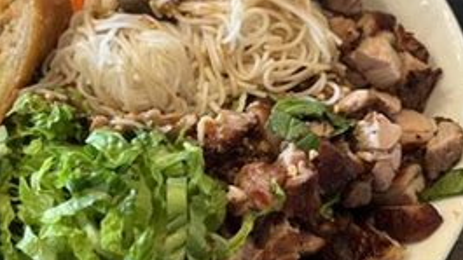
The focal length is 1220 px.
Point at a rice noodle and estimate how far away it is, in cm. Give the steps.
Location: (198, 32)
Edge pixels: (51, 56), (324, 18)
Apparent size = sqrt((324 - 51)^2 + (56 - 18)^2) = 276 px
True size: about 11.1 cm
Depth = focal length * true size / apparent size = 1220 * 11.1 / 276 = 49.1 cm
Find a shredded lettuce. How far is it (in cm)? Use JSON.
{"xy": [81, 213], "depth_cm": 40.3}
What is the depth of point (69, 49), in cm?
48.7
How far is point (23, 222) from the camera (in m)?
0.415
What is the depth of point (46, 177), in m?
0.417
